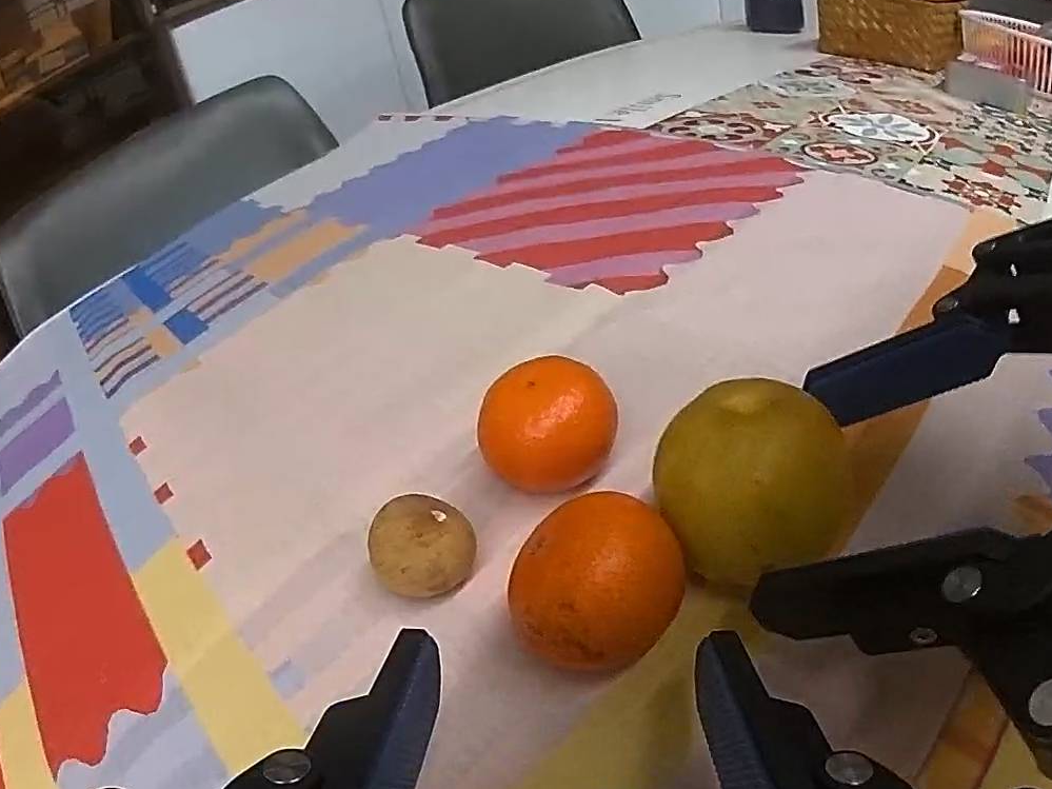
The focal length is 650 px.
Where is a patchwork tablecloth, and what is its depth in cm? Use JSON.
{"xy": [733, 272], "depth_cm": 26.3}
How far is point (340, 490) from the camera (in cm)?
20.6
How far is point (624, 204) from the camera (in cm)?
32.7
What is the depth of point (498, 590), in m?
0.170
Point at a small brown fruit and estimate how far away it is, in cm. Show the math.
Pixel: (422, 546)
Endpoints: (368, 547), (477, 547)
Size in the image = 477 - 368 = 109 px
Physical size ~ 2.8 cm
Distance = focal length * physical size / size in the image = 650 * 2.8 / 109 = 16.7 cm
